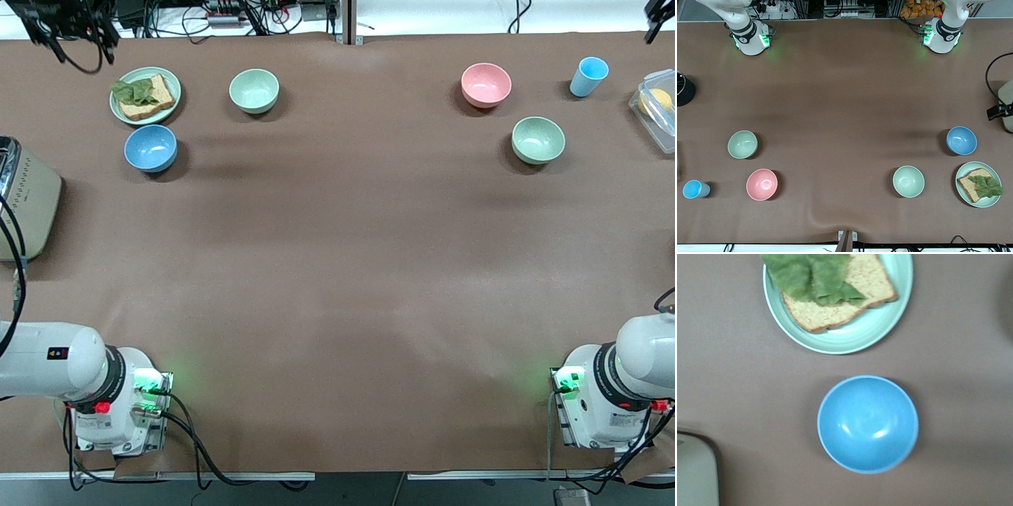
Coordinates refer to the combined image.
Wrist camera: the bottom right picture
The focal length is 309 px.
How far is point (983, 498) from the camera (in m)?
0.473
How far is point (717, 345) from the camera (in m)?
0.468
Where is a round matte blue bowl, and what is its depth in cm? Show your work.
Position in the image: (868, 424)
Edges: (817, 424), (918, 424)
Size in pixels = 918 − 817 = 101 px
Real size ≈ 13.8 cm
Distance = focal length × real size ÷ size in pixels = 309 × 13.8 ÷ 101 = 42.2 cm
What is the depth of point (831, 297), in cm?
40.1
